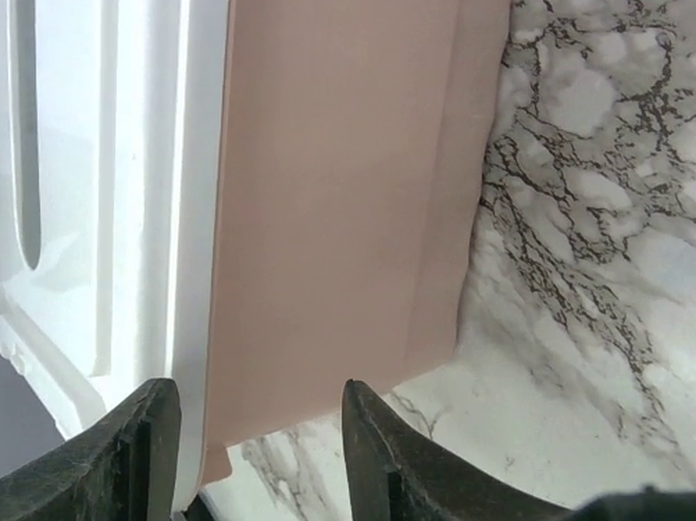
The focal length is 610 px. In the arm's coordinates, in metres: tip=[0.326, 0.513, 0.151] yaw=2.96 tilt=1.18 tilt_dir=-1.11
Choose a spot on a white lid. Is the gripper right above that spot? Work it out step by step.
White lid: pixel (99, 49)
Where the gripper would land: (560, 357)
Error right in the picture ≈ -0.026 m
Error up in the picture ≈ 0.087 m
Picture right, in the arm's axes = (cos(yaw), sin(yaw)) = (cos(2.96), sin(2.96)) = (-0.984, 0.181)
Picture up, in the arm's axes = (-sin(yaw), cos(yaw)) = (-0.181, -0.984)
Move = error right * picture right + error up * picture up = -0.026 * (-0.984, 0.181) + 0.087 * (-0.181, -0.984) = (0.010, -0.090) m
Target = tip + move = (0.326, 0.513) + (0.010, -0.090) = (0.336, 0.423) m
Length of the move = sqrt(0.010^2 + (-0.090)^2) = 0.091 m
Lined up (within 0.02 m)? 0.091 >= 0.02, so no
